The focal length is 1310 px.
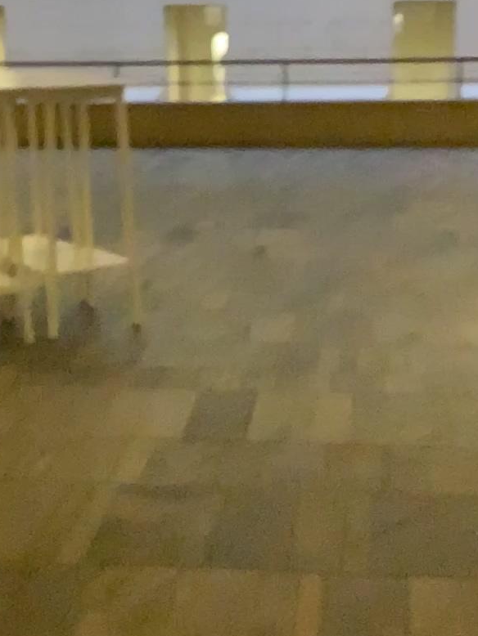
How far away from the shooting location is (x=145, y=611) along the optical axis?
3404 millimetres

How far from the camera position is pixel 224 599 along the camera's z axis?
3.48m

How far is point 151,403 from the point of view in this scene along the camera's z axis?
4.86m

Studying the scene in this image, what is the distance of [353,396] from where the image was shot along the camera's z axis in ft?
16.1
